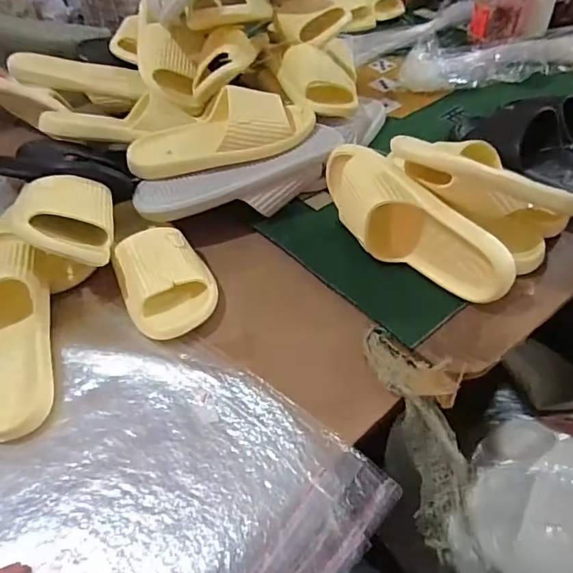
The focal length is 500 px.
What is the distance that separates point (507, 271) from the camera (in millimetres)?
501

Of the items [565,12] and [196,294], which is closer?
[196,294]

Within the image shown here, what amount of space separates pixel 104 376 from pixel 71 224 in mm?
172

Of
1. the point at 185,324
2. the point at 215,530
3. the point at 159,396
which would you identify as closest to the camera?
the point at 215,530

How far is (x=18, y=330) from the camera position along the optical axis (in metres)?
0.524

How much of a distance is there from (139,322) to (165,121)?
1.026ft

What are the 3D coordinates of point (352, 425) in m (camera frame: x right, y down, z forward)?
(0.063, 0.132, 0.476)

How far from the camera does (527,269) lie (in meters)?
0.580

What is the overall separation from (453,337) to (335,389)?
0.139m

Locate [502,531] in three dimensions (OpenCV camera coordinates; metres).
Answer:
(0.201, 0.227, 0.464)

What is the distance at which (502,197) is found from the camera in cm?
52.1

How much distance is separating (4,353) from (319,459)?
0.330m

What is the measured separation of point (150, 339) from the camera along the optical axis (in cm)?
55.1

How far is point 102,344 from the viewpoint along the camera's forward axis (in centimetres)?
54.6

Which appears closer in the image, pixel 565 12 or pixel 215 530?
pixel 215 530

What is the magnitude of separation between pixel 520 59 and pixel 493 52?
0.166 feet

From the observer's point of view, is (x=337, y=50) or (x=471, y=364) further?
(x=337, y=50)

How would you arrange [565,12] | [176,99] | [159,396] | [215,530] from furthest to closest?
1. [565,12]
2. [176,99]
3. [159,396]
4. [215,530]

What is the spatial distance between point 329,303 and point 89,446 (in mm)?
285

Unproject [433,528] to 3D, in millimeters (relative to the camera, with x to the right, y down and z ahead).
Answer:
(148, 243, 502)

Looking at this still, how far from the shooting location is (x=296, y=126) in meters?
0.671

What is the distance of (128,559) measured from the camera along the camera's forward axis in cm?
40.3

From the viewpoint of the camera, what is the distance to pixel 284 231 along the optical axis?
0.679 meters
